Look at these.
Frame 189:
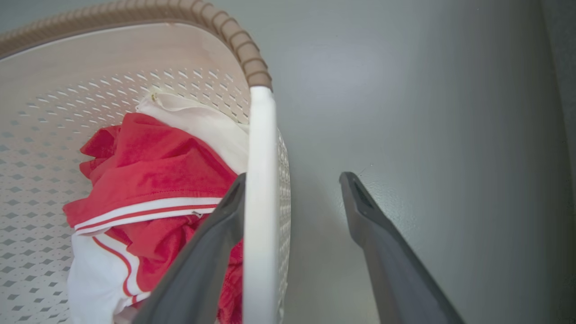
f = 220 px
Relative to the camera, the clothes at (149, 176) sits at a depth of 161 mm.
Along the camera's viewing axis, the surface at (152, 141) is 174 mm out.
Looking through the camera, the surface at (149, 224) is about 157 mm away.
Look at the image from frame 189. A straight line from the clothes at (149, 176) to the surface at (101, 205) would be 45 mm long.
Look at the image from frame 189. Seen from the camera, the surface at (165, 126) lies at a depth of 178 mm.
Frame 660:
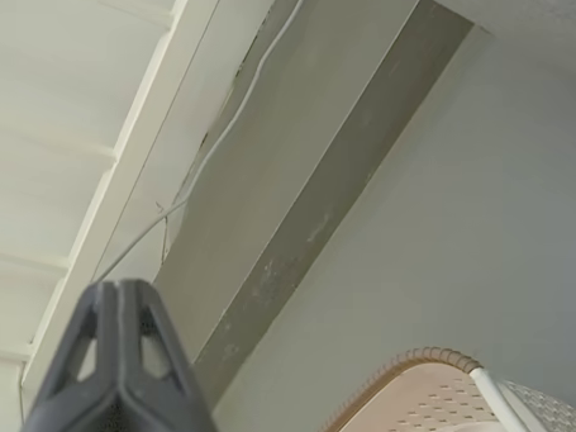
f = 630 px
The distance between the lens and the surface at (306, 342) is 798 mm.
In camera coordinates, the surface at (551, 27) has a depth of 297 mm.
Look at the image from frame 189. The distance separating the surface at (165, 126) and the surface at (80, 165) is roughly 117 mm.
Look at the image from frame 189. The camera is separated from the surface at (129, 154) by 170 mm.
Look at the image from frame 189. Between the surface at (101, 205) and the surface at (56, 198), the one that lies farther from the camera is the surface at (56, 198).
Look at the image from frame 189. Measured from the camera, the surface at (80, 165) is 211 mm away.
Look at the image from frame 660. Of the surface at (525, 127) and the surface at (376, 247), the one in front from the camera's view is the surface at (525, 127).
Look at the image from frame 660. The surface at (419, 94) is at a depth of 756 mm.
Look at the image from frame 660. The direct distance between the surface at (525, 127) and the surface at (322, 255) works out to 281 mm.
